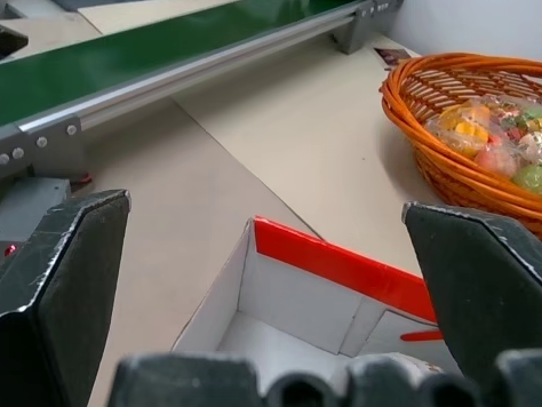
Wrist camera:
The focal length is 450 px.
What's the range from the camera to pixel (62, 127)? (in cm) 29.3 cm
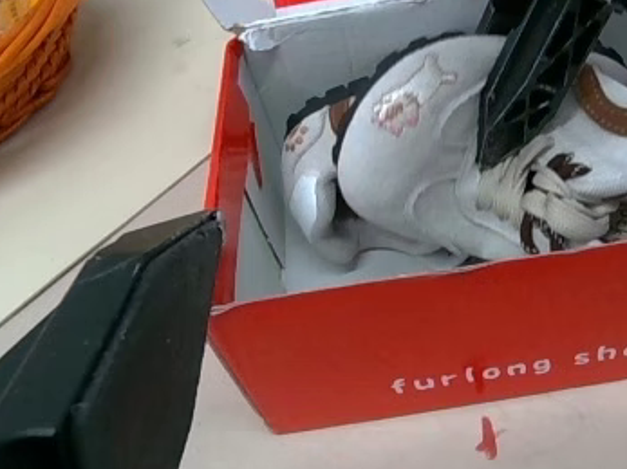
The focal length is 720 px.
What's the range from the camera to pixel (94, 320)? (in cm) 7.2 cm
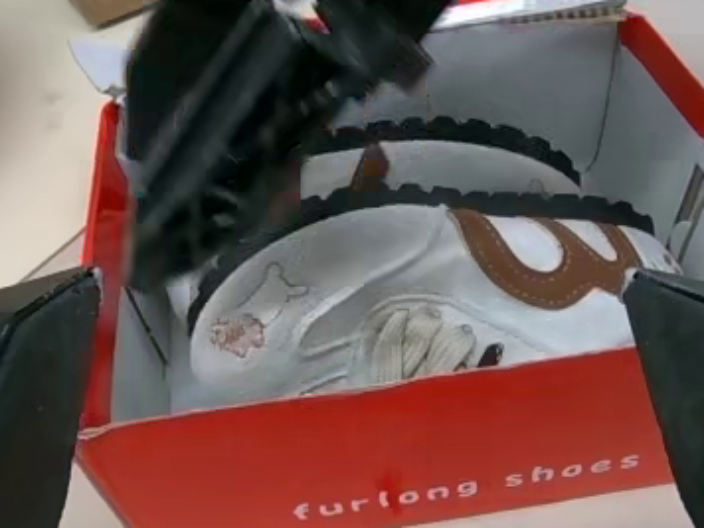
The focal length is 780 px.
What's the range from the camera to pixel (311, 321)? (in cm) 22.1 cm
